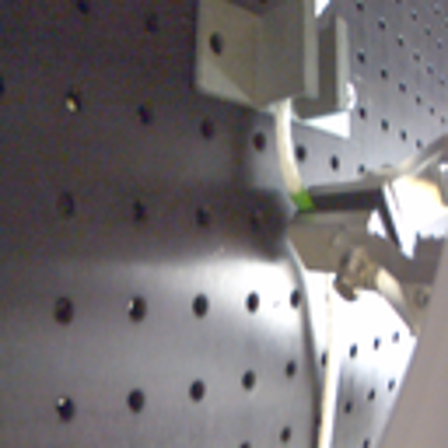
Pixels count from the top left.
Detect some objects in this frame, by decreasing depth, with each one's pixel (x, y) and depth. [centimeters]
1. white cable: [330, 386]; 16.9 cm
2. white cable: [285, 117]; 14.4 cm
3. beige metal bracket: [257, 57]; 14.2 cm

